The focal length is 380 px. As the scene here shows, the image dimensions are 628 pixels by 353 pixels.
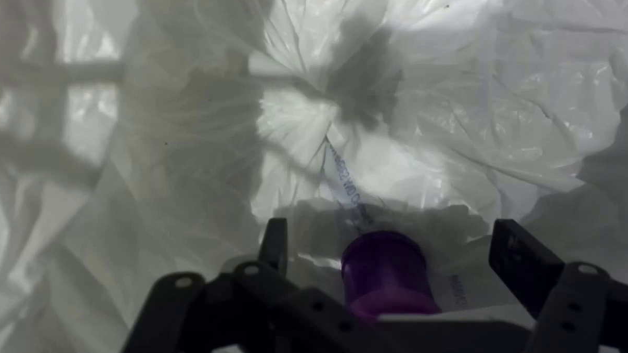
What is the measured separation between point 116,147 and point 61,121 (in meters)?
0.030

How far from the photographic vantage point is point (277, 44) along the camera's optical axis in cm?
16.7

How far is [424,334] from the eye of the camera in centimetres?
9.0

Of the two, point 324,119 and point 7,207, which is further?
point 7,207

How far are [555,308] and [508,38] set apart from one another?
0.378ft

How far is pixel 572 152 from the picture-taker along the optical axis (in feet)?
0.581

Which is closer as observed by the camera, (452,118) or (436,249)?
(452,118)

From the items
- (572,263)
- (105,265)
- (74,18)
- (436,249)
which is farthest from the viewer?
(105,265)

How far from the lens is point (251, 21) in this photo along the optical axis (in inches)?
6.47

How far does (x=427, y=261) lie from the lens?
0.206 meters

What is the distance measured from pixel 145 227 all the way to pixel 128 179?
1.19 inches

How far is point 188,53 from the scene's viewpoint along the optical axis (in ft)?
0.556

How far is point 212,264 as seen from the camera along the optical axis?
8.61 inches

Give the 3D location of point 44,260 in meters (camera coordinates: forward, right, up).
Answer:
(0.232, -0.162, -0.050)

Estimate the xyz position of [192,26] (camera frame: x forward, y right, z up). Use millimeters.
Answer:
(165, -52, 64)

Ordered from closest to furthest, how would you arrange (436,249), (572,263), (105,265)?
(572,263)
(436,249)
(105,265)

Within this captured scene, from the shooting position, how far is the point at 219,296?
0.111m

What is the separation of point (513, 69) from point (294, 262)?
14.3 cm

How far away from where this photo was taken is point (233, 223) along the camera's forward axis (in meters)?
0.206

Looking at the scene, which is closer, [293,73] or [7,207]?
[293,73]

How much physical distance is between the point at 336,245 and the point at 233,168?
6.8cm

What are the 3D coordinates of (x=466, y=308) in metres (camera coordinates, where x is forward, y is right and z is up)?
(0.215, 0.086, -0.075)

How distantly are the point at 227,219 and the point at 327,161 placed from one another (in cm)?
6.4
